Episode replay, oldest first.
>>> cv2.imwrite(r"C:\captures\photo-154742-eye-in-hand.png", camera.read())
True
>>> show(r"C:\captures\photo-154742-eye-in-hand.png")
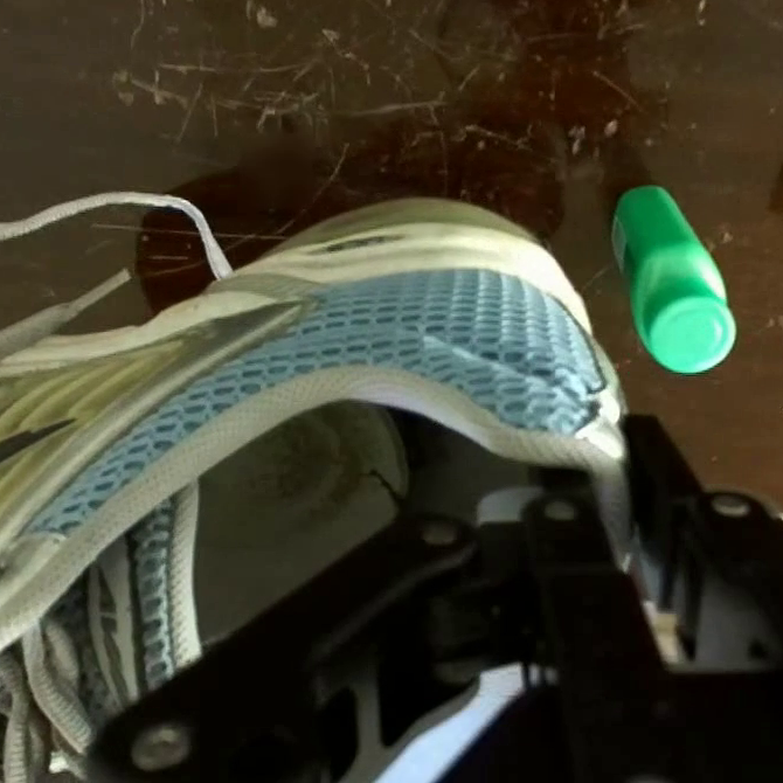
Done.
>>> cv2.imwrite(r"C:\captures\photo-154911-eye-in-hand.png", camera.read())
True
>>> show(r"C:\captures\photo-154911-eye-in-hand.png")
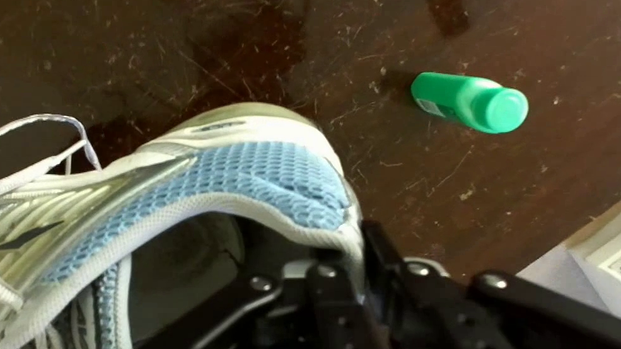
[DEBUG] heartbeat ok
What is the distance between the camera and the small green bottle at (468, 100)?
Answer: Judging by eye, the small green bottle at (468, 100) is 0.262 m from the camera.
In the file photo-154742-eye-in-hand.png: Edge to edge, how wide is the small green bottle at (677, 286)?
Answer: The estimated width of the small green bottle at (677, 286) is 0.026 m.
